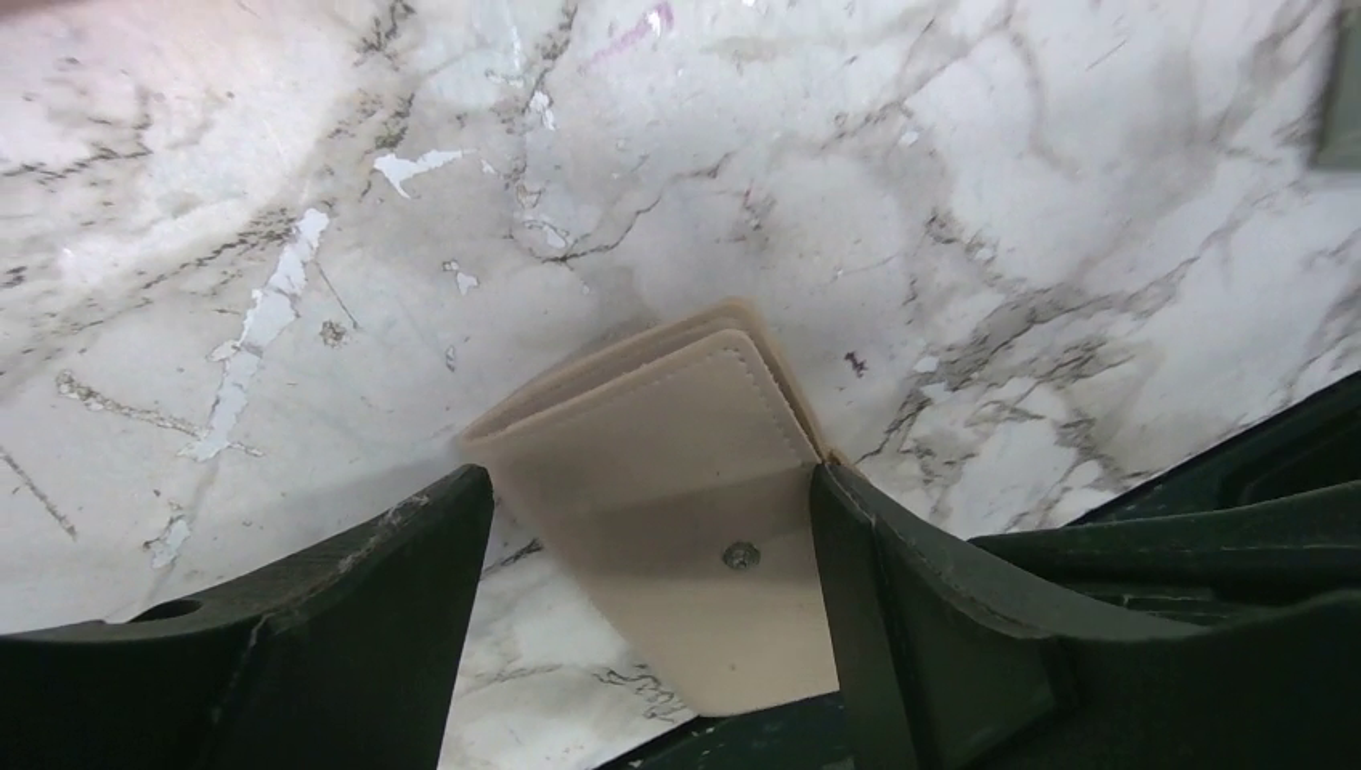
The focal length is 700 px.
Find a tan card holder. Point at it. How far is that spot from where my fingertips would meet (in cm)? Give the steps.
Where the fingertips would meet: at (653, 481), depth ≈ 14.9 cm
Tan card holder: at (649, 453), depth ≈ 15.1 cm
Forward = object depth - fingertip depth = 15.1 - 14.9 = 0.2 cm
Right of the fingertips ≈ -0.1 cm
Down from the fingertips ≈ -0.6 cm
Total distance = √(forward² + right² + down²) = √(0.2² + (-0.1)² + (-0.6)²) = 0.6 cm
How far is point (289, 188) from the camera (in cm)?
14.3
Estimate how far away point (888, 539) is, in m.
0.099
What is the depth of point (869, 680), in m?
0.106
